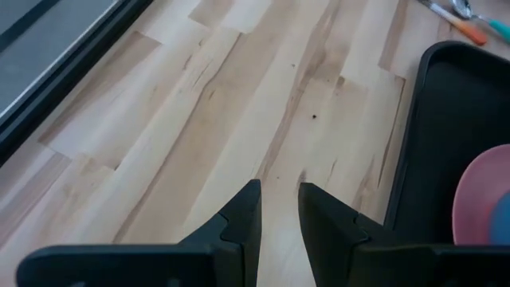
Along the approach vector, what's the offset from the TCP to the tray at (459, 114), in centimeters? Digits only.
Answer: 24.3
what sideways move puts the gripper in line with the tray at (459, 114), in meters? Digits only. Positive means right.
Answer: 0.261
